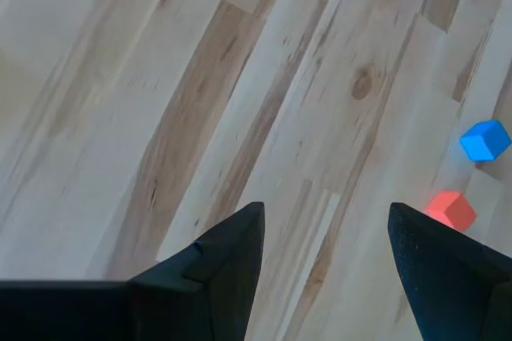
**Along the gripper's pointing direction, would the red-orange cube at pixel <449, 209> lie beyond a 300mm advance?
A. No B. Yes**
A.

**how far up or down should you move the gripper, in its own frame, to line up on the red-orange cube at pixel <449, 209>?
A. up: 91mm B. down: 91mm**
B.

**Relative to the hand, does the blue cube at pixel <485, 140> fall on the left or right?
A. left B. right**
B.

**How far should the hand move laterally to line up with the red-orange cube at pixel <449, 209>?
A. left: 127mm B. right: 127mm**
B.

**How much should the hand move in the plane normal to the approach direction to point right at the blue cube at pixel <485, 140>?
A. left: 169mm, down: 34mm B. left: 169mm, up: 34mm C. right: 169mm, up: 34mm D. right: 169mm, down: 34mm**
D.

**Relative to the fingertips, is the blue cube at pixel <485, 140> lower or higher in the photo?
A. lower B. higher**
B.

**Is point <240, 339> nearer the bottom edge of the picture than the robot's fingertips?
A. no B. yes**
B.

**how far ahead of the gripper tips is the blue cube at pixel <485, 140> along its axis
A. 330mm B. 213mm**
B.

